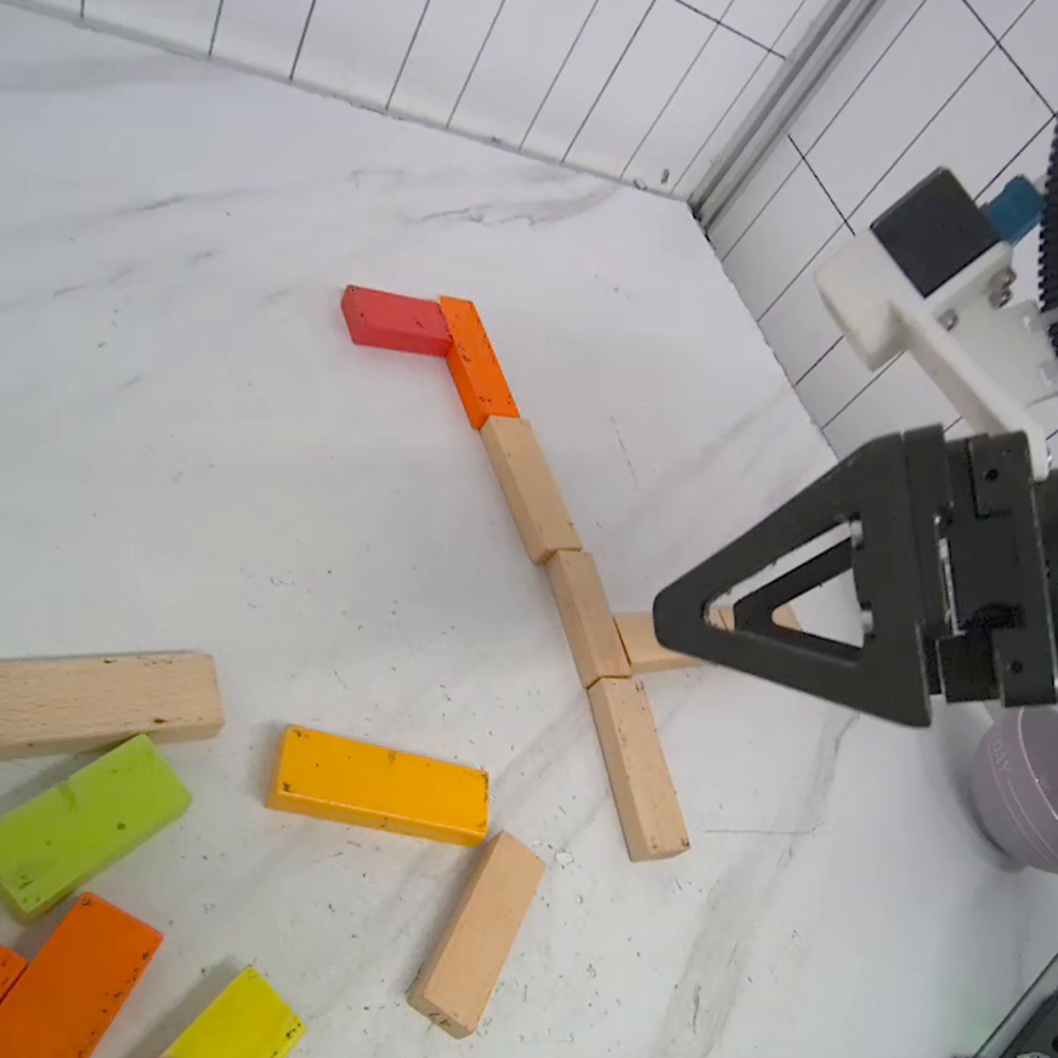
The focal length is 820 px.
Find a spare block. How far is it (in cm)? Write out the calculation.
Location: (380, 786)
Edges: (276, 765), (489, 812)
Apparent size = sqrt((489 - 276)^2 + (812 - 765)^2) = 218 px
Physical size: about 9.0 cm
Distance from the camera = focal length * physical size / apparent size = 820 * 9.0 / 218 = 33.9 cm
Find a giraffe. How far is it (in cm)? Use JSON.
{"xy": [532, 486], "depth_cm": 46.9}
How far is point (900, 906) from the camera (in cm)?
49.7
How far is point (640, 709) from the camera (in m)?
0.44
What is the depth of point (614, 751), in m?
0.42
